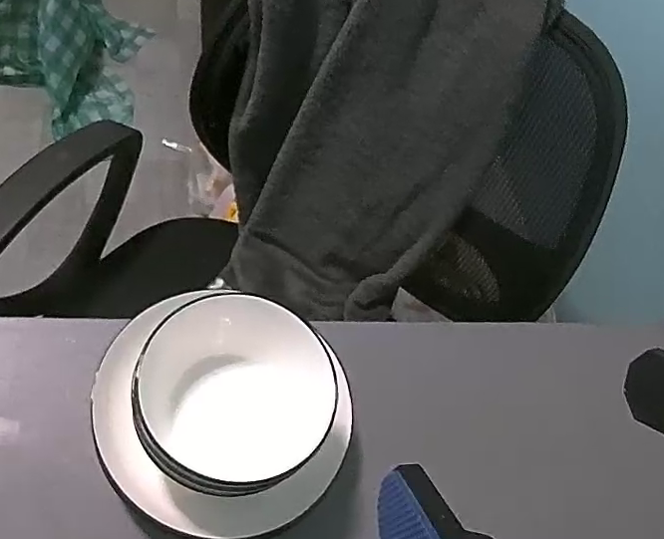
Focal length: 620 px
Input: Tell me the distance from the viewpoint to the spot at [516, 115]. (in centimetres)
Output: 54.2
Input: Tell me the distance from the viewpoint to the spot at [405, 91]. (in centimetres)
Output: 55.8
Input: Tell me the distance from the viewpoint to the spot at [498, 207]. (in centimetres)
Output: 59.8
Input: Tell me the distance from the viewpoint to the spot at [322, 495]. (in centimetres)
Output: 38.3
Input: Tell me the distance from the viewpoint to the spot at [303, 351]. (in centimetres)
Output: 38.8
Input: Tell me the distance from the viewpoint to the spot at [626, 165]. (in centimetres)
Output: 76.4
